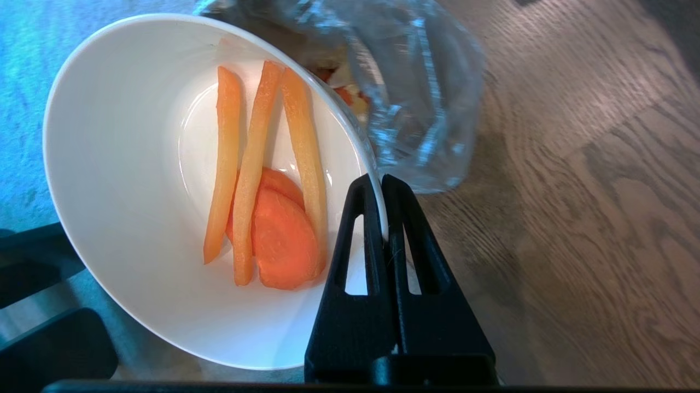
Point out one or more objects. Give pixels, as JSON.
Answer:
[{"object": "scraps", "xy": [262, 212]}]

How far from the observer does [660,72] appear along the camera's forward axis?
401mm

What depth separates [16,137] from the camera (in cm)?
89.3

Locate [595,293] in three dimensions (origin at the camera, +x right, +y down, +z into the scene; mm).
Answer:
(341, 136, 493)

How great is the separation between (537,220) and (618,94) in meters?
0.184

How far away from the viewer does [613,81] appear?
41.9cm

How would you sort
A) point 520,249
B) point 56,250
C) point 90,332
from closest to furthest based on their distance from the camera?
1. point 520,249
2. point 56,250
3. point 90,332

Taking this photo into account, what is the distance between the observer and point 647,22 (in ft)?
1.289

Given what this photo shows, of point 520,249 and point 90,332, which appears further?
point 90,332

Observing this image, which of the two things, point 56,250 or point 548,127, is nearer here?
point 548,127

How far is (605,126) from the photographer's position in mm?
434

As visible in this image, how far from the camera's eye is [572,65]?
16.94 inches

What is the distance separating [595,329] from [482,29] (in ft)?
1.487

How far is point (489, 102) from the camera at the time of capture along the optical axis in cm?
47.7

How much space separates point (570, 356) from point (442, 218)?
0.937 ft

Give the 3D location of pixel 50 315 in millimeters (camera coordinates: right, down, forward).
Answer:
(-966, 375, 1112)

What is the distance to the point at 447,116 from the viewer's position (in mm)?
489

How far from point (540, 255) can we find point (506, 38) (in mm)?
303
